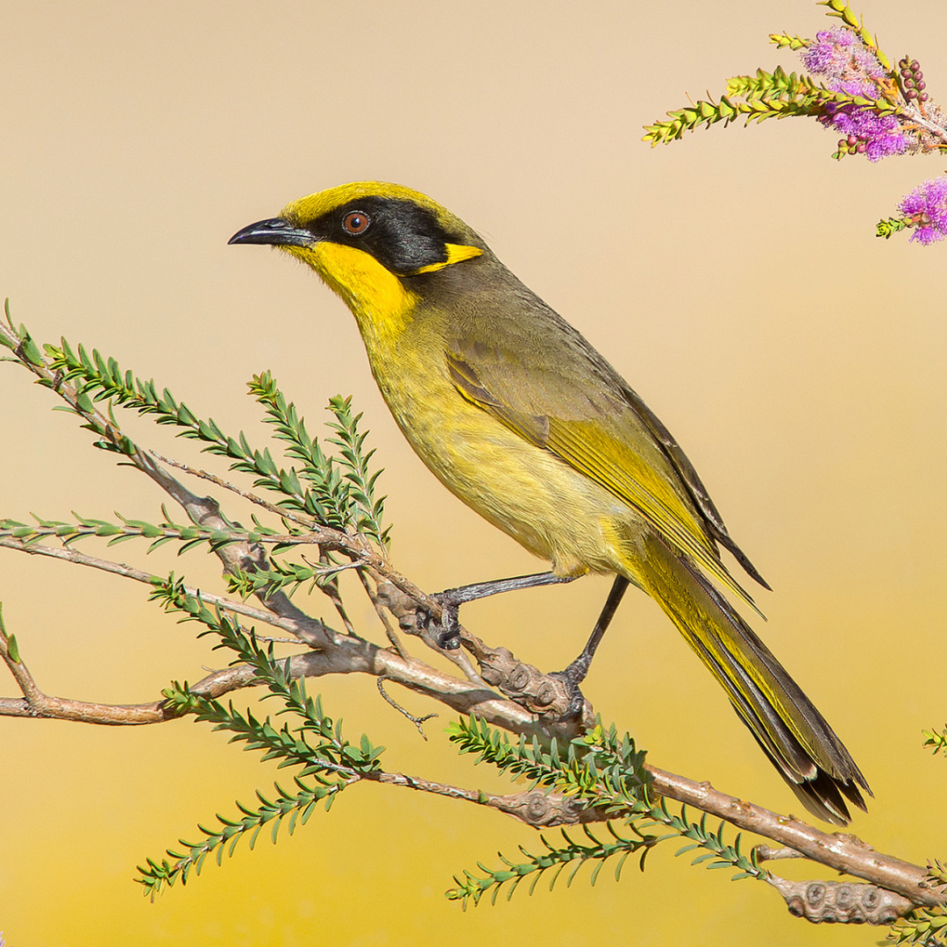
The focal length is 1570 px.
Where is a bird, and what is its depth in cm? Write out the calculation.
Pixel: (547, 449)
Edges: (320, 195), (861, 808)
Span in the image = √((861 − 320)² + (808 − 195)²) = 818 px
Actual span ≈ 16.8 cm
Depth = focal length × actual span / span in the image = 1570 × 16.8 / 818 = 32.2 cm
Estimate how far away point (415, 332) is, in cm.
33.7
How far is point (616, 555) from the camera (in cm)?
30.7
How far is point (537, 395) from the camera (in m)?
0.329
